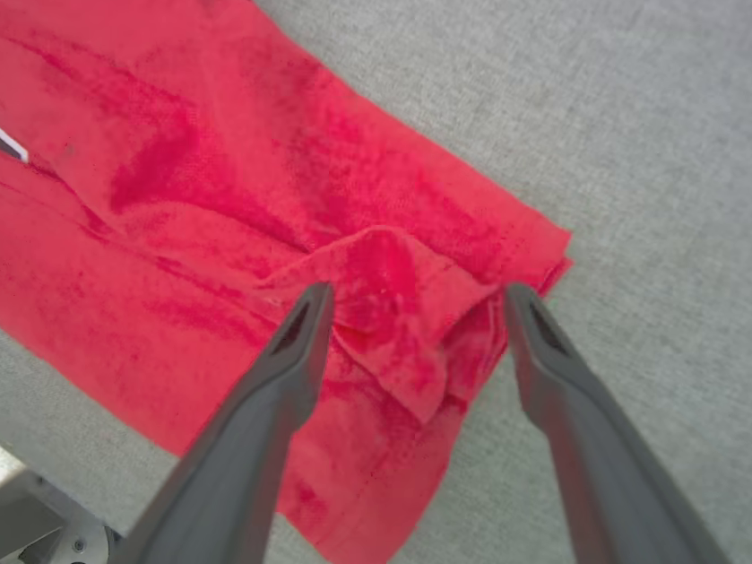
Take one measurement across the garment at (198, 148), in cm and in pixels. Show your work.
Physical size ≈ 14.0 cm
Edge pixels: (43, 358), (283, 34)
Size in pixels = sqrt((283 - 43)^2 + (358 - 34)^2) = 403 px
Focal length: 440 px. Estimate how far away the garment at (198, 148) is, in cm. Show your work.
Distance from the camera = focal length * physical size / size in pixels = 440 * 14.0 / 403 = 15.3 cm
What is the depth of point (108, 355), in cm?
14.8
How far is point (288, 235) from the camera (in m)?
0.144
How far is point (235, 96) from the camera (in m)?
0.143
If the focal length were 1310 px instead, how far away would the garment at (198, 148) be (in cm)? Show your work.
Distance from the camera = focal length * physical size / size in pixels = 1310 * 14.0 / 403 = 45.5 cm
